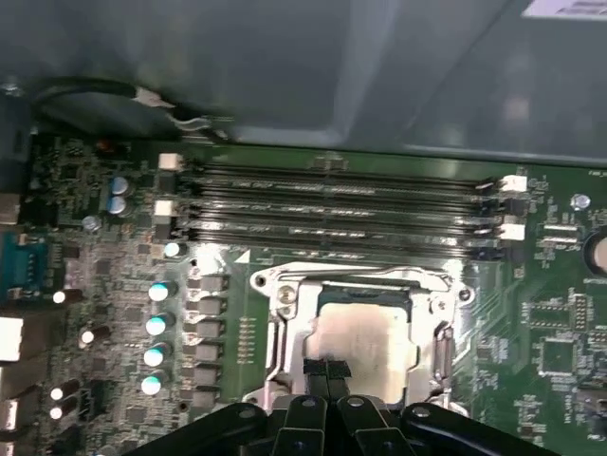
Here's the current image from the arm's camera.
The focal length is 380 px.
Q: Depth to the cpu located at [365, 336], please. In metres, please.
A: 0.166 m.
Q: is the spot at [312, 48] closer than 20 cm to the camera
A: Yes.
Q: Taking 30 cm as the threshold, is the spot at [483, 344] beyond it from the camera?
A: No.
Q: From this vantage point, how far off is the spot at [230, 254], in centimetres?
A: 17.7 cm.
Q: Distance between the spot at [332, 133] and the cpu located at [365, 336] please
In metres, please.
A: 0.091 m.
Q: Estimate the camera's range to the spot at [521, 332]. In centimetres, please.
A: 17.4 cm.
